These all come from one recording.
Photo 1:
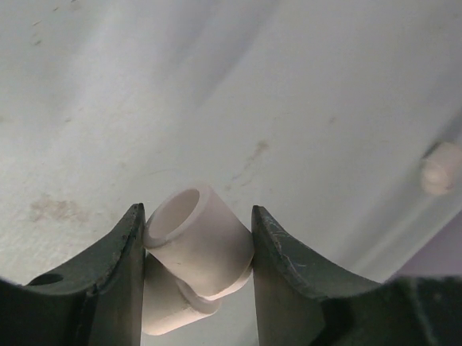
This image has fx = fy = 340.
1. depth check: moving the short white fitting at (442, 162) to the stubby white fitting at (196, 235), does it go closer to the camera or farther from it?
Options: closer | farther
closer
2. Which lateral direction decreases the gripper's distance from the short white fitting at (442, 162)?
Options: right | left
right
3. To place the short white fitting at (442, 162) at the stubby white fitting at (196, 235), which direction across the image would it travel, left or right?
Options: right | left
left
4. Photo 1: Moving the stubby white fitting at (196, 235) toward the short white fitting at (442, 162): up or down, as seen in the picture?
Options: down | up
up
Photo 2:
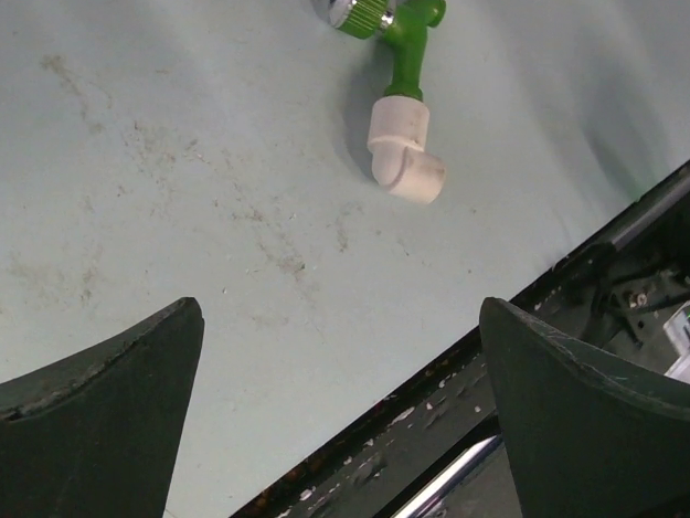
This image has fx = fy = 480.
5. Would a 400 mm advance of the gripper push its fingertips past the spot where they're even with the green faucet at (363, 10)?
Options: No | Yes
Yes
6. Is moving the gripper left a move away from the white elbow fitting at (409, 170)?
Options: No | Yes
Yes
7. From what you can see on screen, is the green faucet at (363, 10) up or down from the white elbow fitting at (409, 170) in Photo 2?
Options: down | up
up
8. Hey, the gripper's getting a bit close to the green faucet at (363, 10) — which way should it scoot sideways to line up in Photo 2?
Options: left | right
right
